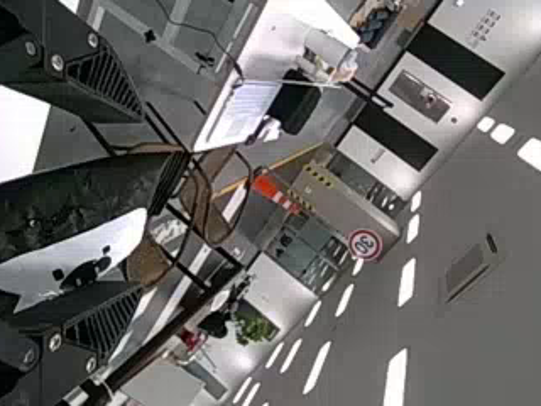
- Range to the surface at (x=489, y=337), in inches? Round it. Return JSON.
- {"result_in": 114}
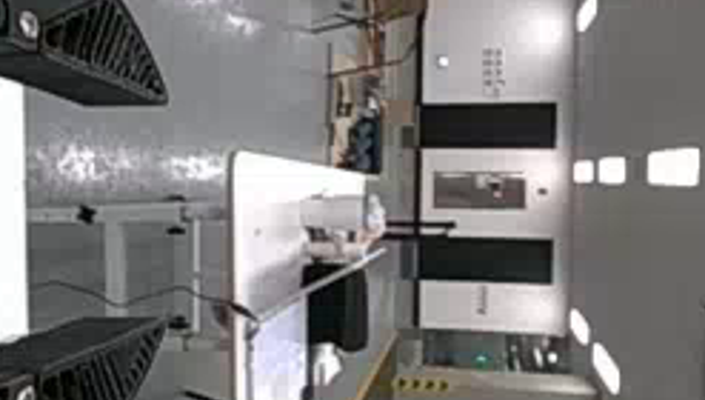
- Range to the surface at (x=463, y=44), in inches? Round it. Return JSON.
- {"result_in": 357}
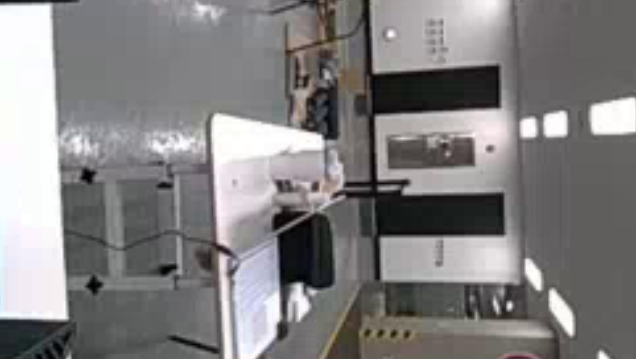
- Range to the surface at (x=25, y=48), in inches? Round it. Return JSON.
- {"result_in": 21}
